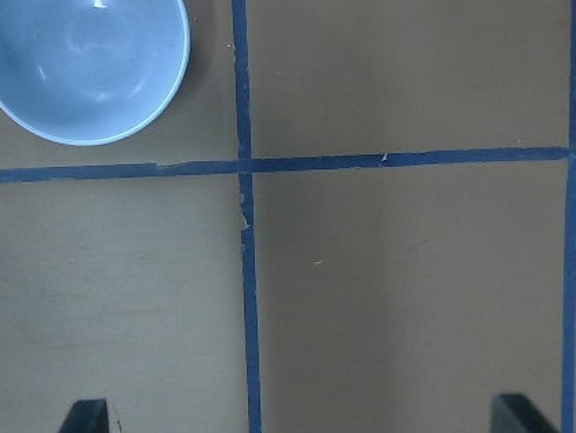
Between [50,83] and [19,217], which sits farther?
[19,217]

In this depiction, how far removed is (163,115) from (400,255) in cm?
20.3

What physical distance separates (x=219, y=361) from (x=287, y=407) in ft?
0.206

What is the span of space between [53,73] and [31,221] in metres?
0.109

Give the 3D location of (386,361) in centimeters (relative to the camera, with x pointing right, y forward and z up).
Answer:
(7.4, 49.7, -11.0)

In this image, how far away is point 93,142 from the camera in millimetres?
394

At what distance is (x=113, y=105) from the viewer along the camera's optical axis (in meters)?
0.433

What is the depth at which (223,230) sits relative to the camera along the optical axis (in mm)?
471

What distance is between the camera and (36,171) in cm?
45.2

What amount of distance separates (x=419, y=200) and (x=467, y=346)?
0.391 feet

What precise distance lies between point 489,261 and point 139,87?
28.6cm

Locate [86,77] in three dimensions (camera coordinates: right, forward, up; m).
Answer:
(-0.141, 0.434, 0.097)

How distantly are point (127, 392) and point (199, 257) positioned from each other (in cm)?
11.8

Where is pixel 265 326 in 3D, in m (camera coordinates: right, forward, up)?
(-0.017, 0.485, -0.082)

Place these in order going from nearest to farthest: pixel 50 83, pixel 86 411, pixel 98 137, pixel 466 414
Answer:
pixel 86 411, pixel 98 137, pixel 50 83, pixel 466 414

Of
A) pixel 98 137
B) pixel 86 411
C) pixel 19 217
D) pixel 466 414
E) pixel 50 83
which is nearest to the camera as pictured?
pixel 86 411

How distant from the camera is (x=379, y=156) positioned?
471 millimetres

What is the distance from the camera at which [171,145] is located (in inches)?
18.01

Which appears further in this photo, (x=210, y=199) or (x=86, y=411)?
(x=210, y=199)

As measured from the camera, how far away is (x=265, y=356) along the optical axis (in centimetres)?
48.9

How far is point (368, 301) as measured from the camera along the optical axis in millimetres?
488

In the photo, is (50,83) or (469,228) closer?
(50,83)

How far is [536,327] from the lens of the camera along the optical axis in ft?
1.647
